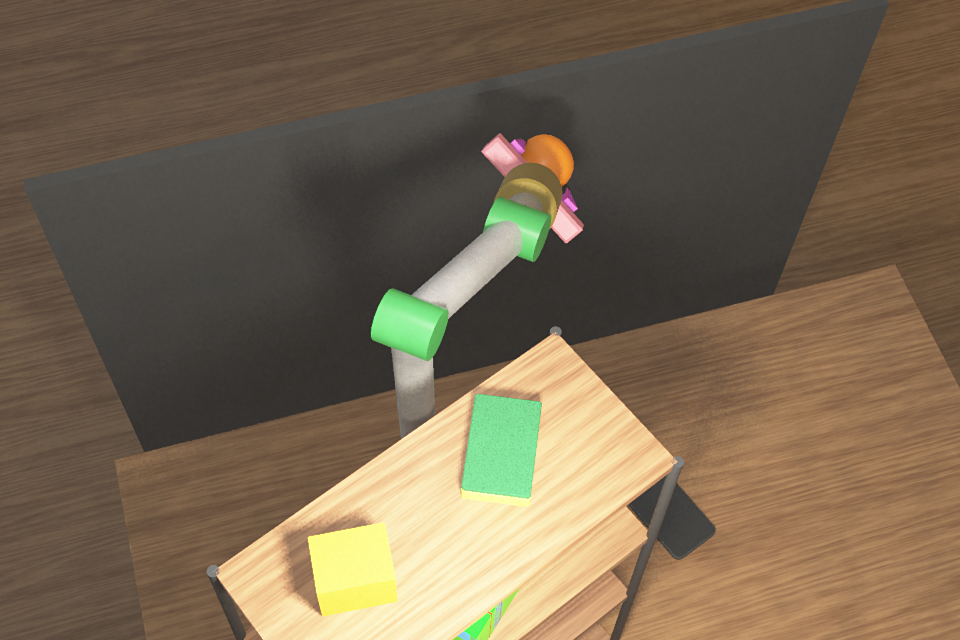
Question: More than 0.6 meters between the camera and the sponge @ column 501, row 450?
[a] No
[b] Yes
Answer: [b]

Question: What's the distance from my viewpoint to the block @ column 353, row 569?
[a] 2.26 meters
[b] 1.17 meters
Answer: [b]

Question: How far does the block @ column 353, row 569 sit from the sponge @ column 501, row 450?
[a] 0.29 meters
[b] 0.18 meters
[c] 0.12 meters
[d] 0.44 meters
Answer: [b]

